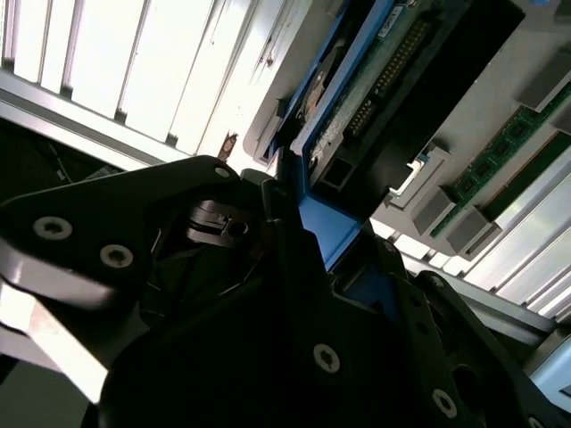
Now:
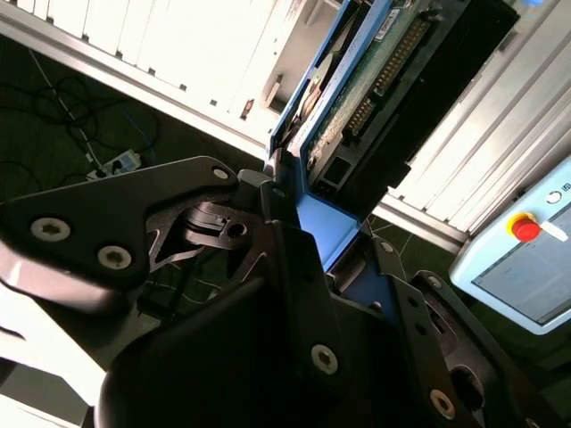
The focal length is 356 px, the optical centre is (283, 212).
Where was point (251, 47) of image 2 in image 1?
[228, 53]
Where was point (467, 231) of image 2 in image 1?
[553, 317]
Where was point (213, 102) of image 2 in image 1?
[171, 142]
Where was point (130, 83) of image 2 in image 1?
[34, 112]
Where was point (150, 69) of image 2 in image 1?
[64, 91]
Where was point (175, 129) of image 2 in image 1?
hidden
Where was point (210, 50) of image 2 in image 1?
[159, 58]
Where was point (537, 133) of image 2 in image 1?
out of view
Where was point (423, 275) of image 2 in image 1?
on the gripper
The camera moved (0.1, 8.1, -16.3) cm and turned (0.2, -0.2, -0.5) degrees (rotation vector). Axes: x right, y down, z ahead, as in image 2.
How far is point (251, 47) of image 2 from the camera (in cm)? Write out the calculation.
In image 1: (228, 53)
Lens distortion: small
Without the rotation = (228, 53) rotated by (-0.2, 0.2, 0.5) degrees = (231, 54)
Shift in x = 231 - 251 = -20 px
Pixels from centre = 231 - 283 = -52 px
Depth = (focal length × move right - pixels from centre × move ahead) / shift = (356 × 0.1 - (-52) × (-16.3)) / (-20) = (35.6 - 847.6) / (-20) = -812 / (-20) = 40.6 cm
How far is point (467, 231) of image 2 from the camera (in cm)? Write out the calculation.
In image 1: (553, 317)
Lens distortion: small
Without the rotation = (553, 317) rotated by (-0.2, 0.2, 0.5) degrees = (554, 321)
Shift in y = 321 - 231 = 90 px
Pixels from centre = 321 - 212 = 109 px
Depth = (focal length × move down - pixels from centre × move ahead) / shift = (356 × 8.1 - 109 × (-16.3)) / 90 = (2883.6 - (-1776.7)) / 90 = 4660.3 / 90 = 51.8 cm
